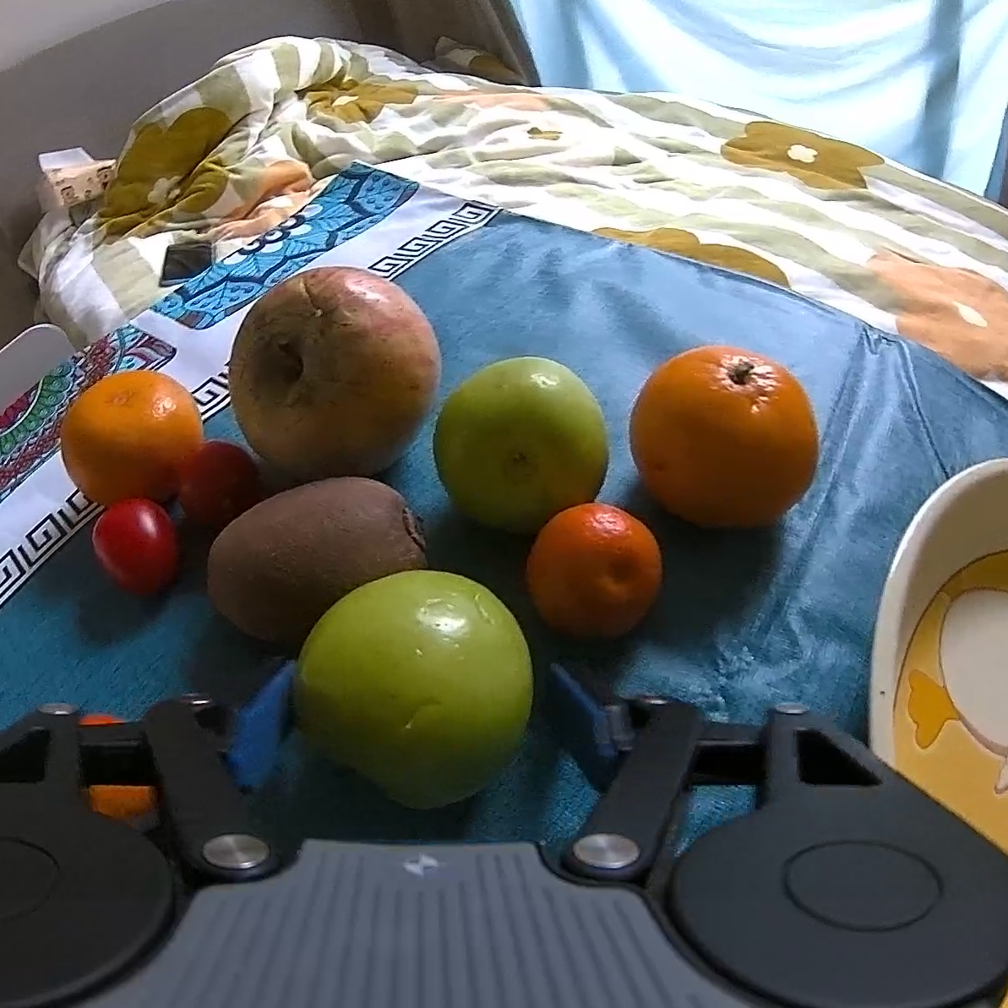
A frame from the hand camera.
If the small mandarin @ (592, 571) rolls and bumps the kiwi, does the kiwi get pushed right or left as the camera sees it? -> left
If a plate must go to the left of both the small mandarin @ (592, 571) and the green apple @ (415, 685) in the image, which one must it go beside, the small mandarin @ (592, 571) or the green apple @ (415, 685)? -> the green apple
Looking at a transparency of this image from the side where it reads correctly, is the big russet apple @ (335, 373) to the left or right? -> left
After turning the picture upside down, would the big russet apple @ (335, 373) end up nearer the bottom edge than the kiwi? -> yes
